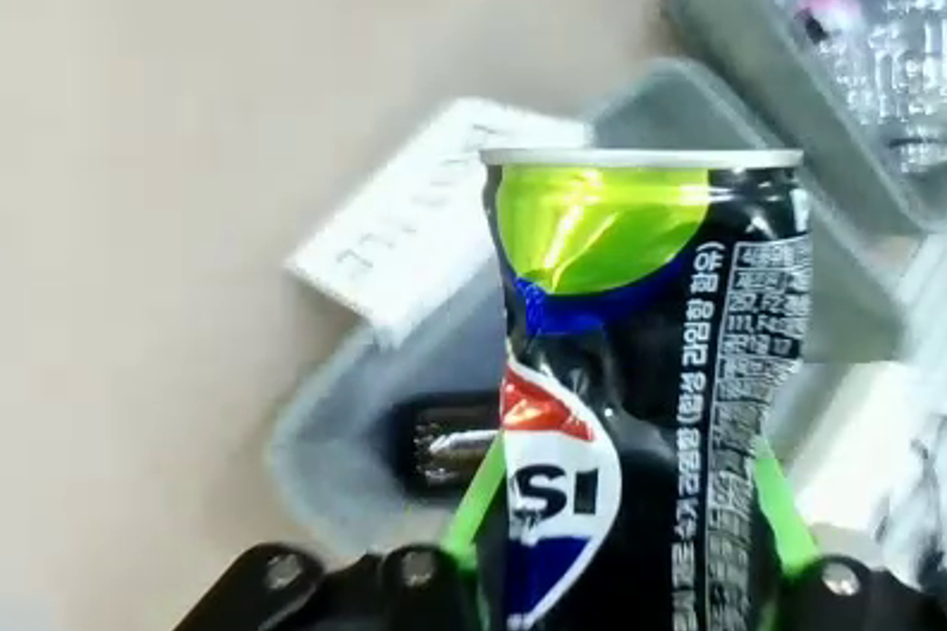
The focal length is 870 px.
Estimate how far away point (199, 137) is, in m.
0.42
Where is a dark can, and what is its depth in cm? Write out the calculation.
Pixel: (656, 271)
Edges: (504, 452), (762, 455)
Apparent span = √((762 − 504)² + (455 − 452)²) = 258 px
Real span ≈ 3.8 cm
Depth = focal length × real span / apparent span = 870 × 3.8 / 258 = 12.8 cm
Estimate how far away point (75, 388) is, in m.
0.36
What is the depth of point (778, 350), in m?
0.12
